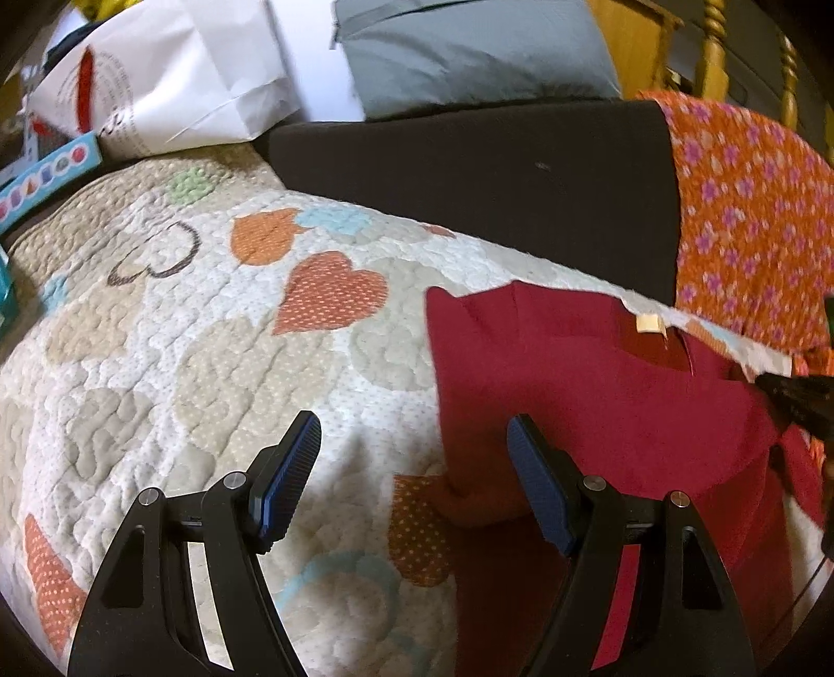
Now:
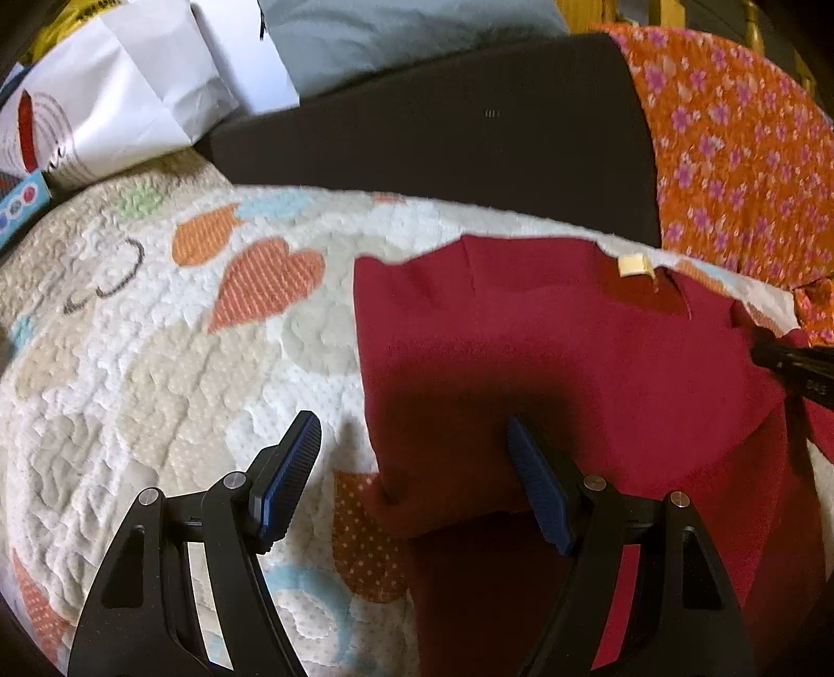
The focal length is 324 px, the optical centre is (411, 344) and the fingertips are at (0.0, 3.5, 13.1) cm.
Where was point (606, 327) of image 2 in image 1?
[624, 377]
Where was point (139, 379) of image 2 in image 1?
[199, 367]
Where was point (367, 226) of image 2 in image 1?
[424, 257]
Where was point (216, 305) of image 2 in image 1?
[281, 309]
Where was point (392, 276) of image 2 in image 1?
[456, 309]
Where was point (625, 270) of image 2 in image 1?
[642, 327]
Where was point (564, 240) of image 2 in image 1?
[594, 294]
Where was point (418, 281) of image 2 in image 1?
[475, 316]
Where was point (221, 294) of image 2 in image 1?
[287, 298]
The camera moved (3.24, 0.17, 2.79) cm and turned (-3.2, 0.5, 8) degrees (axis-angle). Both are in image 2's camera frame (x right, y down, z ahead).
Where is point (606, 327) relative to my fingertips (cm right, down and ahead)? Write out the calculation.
Same point in image 1: (624, 377)
Lens distortion: too large to triangulate
Estimated depth ≈ 15.6 cm
Right of the camera ≈ 10.8 cm
Down from the camera ≈ -0.9 cm
Offset = (right, down, depth) − fingertips = (10.8, -0.9, 15.6) − (0.0, 3.5, 13.1) = (10.8, -4.4, 2.5) cm
Would the fingertips close on that exact spot? no
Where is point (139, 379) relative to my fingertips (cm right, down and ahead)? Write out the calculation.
Same point in image 1: (199, 367)
Lens distortion: too large to triangulate
Estimated depth ≈ 14.4 cm
Right of the camera ≈ -16.5 cm
Down from the camera ≈ 2.1 cm
Offset = (right, down, depth) − fingertips = (-16.5, 2.1, 14.4) − (0.0, 3.5, 13.1) = (-16.5, -1.4, 1.3) cm
Would the fingertips close on that exact spot? no
